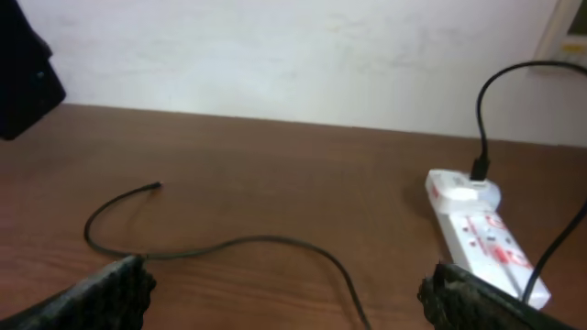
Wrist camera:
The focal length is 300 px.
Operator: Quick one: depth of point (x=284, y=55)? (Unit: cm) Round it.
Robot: ~57 centimetres
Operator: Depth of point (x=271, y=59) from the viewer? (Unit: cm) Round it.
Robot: ~57 centimetres
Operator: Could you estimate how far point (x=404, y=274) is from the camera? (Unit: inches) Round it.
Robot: ~12 inches
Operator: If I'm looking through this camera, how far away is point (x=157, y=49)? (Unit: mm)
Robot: ~593 millimetres
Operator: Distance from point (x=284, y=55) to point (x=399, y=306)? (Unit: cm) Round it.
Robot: ~46 centimetres
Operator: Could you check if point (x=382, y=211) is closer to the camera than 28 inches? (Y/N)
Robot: Y
